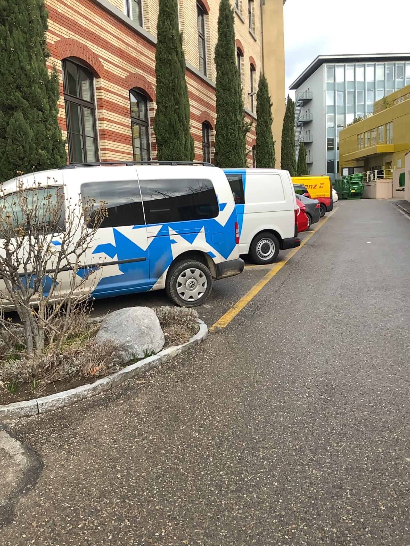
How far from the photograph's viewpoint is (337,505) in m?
2.21

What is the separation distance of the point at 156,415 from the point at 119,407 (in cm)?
30

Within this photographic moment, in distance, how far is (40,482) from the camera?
8.01 feet

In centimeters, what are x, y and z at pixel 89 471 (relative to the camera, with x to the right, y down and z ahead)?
(-64, 114, 252)

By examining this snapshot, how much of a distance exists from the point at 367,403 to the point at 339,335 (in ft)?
4.22

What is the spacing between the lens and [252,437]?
9.25ft

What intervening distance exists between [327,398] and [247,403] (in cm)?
57

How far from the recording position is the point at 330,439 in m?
2.77

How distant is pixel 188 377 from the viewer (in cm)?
374

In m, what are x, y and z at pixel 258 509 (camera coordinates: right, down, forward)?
(0.26, 1.17, 2.19)

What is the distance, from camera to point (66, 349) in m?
3.63

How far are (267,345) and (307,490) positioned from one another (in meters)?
2.05

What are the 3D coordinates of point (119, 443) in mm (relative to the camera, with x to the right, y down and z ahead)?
(-519, 1087, 2793)

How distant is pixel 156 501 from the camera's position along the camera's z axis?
2270 mm

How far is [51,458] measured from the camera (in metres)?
2.65

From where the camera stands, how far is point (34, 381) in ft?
11.2

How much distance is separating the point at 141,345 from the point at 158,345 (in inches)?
7.0
